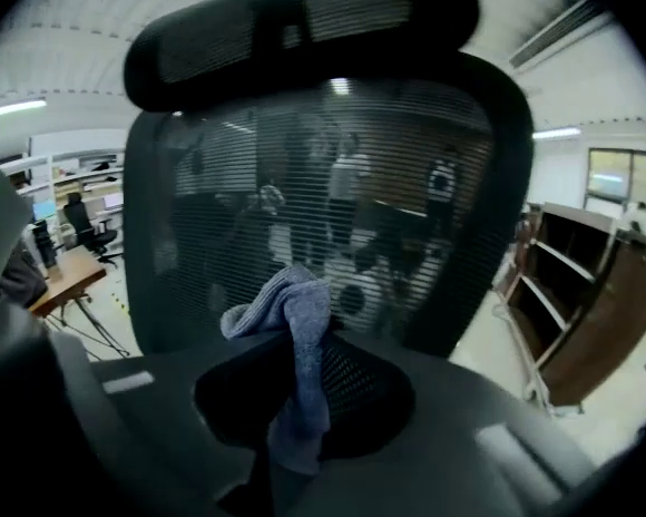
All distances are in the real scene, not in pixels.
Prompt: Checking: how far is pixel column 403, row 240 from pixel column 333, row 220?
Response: 4.3 cm

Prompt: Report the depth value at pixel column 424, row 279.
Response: 9.5 cm

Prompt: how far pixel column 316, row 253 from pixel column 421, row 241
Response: 6.4 cm

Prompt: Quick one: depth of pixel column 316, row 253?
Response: 10.5 cm

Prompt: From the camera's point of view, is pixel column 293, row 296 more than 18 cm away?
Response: No

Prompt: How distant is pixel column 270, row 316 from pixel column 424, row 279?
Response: 9.5 cm

